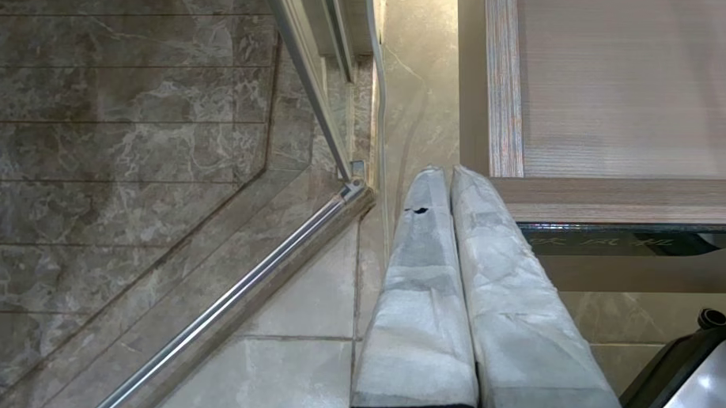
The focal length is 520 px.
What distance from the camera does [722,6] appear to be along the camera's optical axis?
1.157 feet

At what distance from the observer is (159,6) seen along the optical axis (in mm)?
634

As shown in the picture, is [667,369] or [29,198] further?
[29,198]

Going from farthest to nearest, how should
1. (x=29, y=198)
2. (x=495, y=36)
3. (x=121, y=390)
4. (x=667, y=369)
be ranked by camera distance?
(x=29, y=198)
(x=121, y=390)
(x=667, y=369)
(x=495, y=36)

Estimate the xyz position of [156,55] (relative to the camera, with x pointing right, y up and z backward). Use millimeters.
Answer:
(-238, 172, -615)

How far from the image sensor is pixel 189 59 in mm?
611

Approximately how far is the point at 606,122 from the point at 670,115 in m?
0.044

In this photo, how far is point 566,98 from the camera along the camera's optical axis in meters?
0.350

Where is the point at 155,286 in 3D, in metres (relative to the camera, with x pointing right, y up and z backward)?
(-0.212, -0.085, -0.541)

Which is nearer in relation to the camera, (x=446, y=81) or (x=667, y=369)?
(x=667, y=369)

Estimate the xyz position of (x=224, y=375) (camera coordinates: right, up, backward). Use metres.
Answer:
(-0.141, -0.174, -0.531)

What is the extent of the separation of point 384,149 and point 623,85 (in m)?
0.285

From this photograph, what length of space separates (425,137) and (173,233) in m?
0.291

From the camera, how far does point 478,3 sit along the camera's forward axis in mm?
255

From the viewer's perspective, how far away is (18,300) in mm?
548

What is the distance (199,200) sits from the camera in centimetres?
56.3

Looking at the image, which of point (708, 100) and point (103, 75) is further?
point (103, 75)

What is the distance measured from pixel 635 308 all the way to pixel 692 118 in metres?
0.252

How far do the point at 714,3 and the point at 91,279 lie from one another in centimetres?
60.8

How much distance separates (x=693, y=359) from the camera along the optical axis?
0.329 metres

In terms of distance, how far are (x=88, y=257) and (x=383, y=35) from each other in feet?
1.345

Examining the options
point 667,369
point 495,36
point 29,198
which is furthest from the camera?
point 29,198

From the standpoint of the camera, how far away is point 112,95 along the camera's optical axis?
0.604 metres
